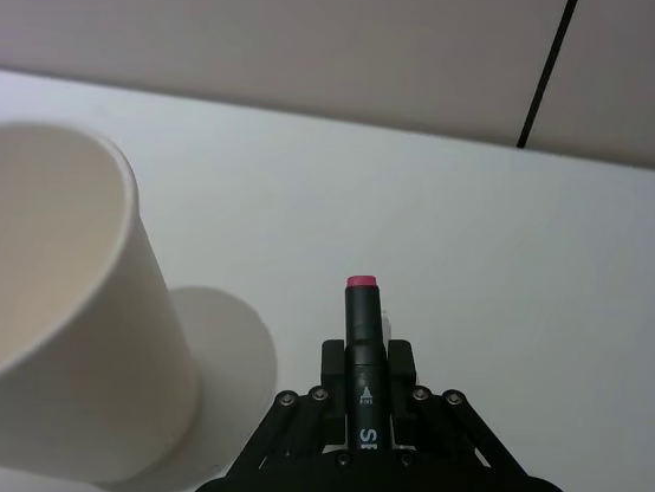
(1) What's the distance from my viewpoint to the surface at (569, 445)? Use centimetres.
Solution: 18.7
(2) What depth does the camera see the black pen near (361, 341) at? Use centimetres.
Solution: 15.8
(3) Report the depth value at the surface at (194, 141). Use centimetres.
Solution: 31.8
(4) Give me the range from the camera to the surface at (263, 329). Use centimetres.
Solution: 22.4
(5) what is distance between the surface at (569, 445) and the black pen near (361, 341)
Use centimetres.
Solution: 10.6
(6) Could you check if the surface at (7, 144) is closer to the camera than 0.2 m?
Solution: yes
